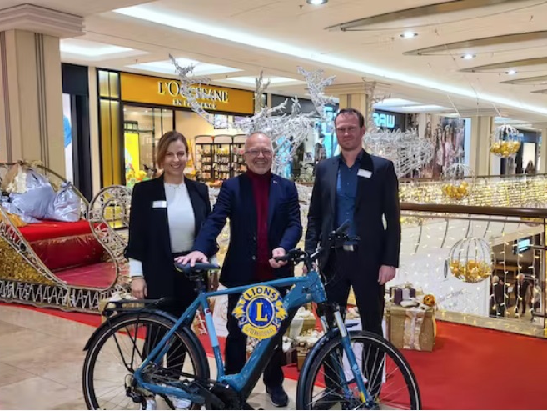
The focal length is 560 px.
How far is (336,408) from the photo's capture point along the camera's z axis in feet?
9.19

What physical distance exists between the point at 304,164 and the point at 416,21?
7998 mm

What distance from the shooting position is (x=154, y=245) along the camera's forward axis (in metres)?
2.70

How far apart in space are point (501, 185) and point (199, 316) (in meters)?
12.1

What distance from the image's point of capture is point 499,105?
58.4 feet

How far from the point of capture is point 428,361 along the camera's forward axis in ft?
11.3

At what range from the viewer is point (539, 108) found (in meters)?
19.6

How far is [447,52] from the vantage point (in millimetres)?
9594

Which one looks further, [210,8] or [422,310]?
[210,8]

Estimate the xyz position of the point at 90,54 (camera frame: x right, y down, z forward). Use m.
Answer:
(-3.27, -2.70, 10.31)

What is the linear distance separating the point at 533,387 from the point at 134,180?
9.96m

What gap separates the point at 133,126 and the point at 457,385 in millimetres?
10340

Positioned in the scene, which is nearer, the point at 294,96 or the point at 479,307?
the point at 479,307

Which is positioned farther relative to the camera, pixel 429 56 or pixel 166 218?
pixel 429 56

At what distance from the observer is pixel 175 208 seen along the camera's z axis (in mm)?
2736

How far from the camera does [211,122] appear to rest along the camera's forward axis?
6270 millimetres

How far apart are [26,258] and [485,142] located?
17164 mm

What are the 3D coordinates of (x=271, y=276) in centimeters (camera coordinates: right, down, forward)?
(-1, 34, 273)

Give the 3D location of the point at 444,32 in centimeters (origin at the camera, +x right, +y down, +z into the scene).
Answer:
(250, -254, 807)

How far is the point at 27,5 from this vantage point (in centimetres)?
597

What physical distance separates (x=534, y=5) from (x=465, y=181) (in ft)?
20.6

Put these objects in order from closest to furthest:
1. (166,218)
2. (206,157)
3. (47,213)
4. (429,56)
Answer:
(166,218), (47,213), (429,56), (206,157)

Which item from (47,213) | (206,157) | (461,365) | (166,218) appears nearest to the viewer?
(166,218)
